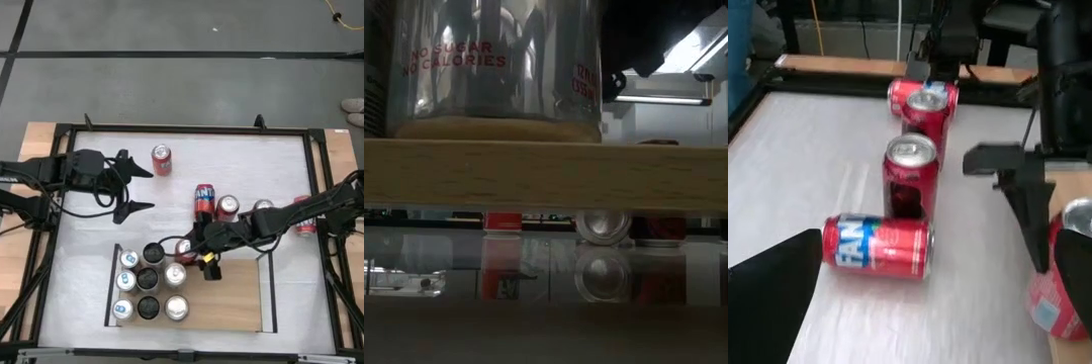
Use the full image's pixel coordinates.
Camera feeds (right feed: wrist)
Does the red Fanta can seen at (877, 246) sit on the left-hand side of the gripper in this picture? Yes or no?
yes
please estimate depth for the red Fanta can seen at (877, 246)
around 34.4 cm
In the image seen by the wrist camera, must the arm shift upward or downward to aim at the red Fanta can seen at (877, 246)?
down
